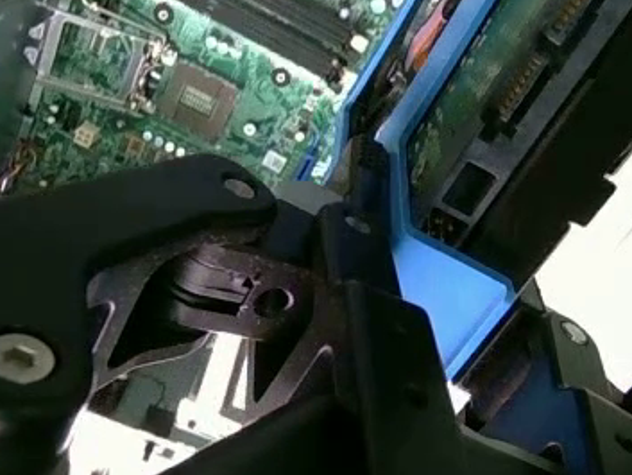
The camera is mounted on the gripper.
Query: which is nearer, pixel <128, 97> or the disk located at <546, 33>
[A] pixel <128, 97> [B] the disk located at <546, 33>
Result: [B] the disk located at <546, 33>
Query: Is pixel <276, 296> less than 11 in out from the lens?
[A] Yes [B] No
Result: [A] Yes
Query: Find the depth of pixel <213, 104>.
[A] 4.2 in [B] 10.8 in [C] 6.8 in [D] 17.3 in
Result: [D] 17.3 in
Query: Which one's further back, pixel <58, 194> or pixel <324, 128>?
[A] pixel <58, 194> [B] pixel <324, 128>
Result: [B] pixel <324, 128>
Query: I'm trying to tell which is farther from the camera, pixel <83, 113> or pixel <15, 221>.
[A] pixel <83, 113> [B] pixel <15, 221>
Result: [A] pixel <83, 113>
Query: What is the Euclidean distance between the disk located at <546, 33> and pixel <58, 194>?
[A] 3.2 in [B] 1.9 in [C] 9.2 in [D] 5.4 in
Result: [A] 3.2 in
